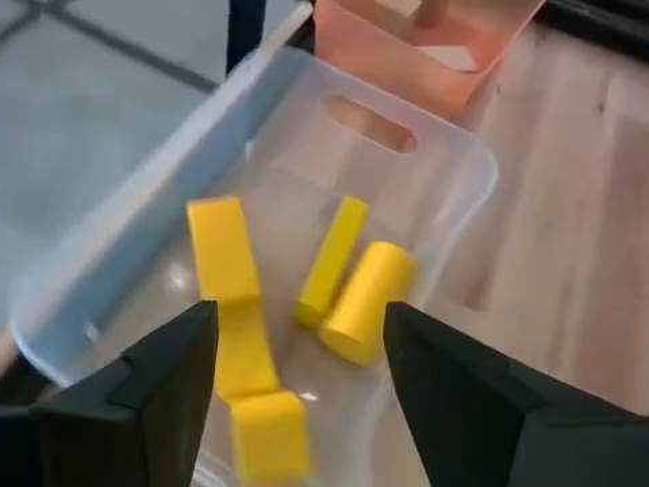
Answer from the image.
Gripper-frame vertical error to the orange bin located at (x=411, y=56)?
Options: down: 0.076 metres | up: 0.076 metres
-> up: 0.076 metres
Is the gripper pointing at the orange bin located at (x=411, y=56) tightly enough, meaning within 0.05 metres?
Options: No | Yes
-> No
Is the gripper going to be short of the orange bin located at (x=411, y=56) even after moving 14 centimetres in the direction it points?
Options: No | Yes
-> Yes
